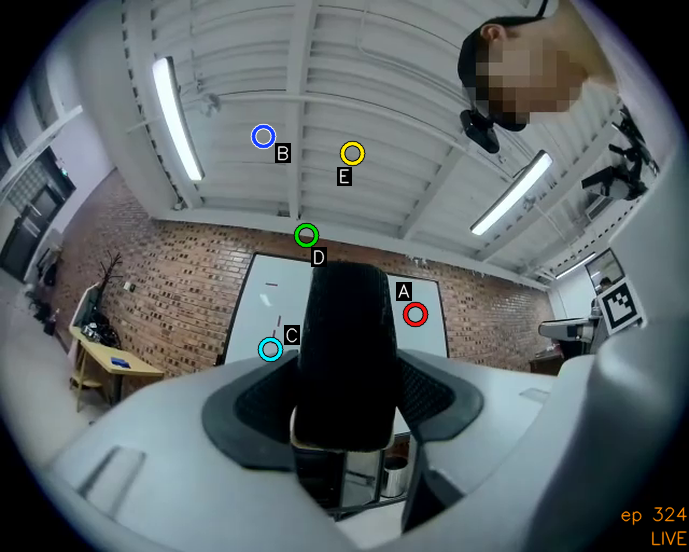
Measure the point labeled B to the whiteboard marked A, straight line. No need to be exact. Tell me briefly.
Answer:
2.0 meters
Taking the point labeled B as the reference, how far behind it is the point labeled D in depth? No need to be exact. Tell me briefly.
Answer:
The point labeled D is farther by 0.7 meters.
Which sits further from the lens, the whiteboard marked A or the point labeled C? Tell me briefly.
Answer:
The whiteboard marked A is deeper.
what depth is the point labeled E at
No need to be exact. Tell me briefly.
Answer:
Its depth is about 1.4 meters.
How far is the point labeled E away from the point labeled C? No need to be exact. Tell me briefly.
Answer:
Around 1.8 meters, point to point.
